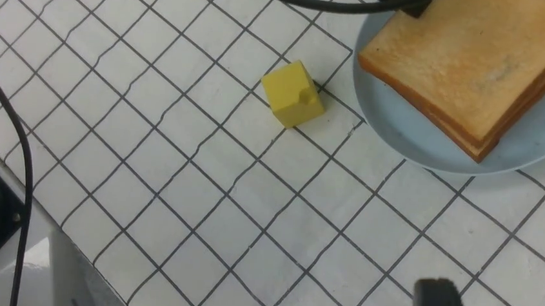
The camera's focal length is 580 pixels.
Is point <436, 270> nearer the camera than point <182, 279> is? Format: JSON
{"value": true}
How long would a straight line from point <258, 254> to point <356, 296> be (meters)? Format: JSON
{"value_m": 0.085}
distance camera point <420, 176>
Answer in meters. Format: JSON
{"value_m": 0.433}
Quick one: depth of point <258, 254> (meters)? Format: JSON
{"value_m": 0.457}
What's the camera depth reading for point <120, 22> (meters)? Format: JSON
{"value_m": 0.583}
Quick one: depth of point <64, 273> (meters)? Format: JSON
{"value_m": 0.540}
